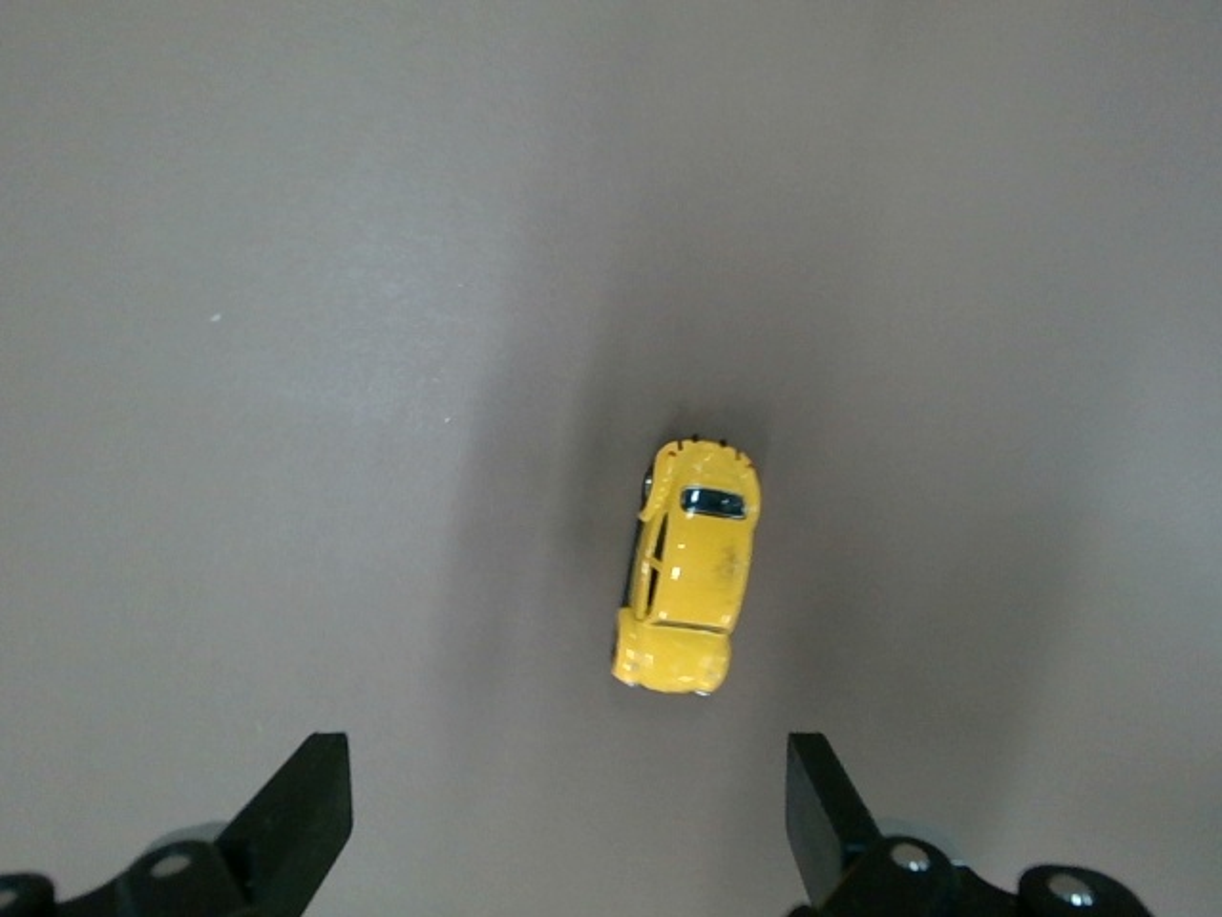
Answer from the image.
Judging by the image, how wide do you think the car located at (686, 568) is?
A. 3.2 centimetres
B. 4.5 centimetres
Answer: B
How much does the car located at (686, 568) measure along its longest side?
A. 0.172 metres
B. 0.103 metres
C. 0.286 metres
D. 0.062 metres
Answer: B
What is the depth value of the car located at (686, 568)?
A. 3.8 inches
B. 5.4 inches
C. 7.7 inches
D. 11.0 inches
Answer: D
